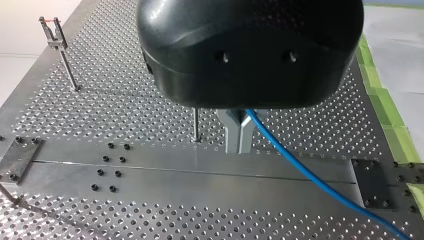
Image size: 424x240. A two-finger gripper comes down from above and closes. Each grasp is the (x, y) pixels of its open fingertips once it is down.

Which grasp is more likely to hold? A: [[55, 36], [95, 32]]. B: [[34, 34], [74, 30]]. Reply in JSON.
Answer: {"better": "B", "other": "slips"}

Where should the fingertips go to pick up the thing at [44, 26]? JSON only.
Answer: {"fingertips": [[39, 30], [67, 36]]}

